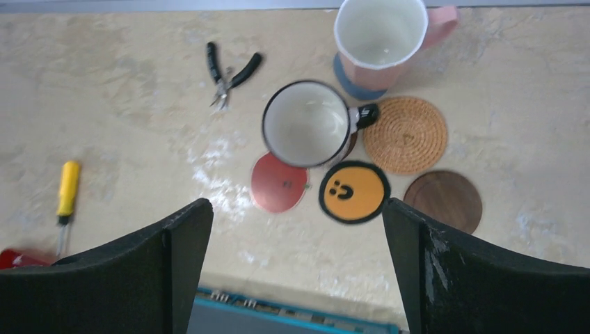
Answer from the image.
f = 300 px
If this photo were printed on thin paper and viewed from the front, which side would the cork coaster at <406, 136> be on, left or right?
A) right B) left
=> A)
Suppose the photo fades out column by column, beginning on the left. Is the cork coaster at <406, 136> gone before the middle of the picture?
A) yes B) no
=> B)
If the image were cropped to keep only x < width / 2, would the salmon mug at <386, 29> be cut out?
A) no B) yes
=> B)
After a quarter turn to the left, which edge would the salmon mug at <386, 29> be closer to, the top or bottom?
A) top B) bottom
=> A)
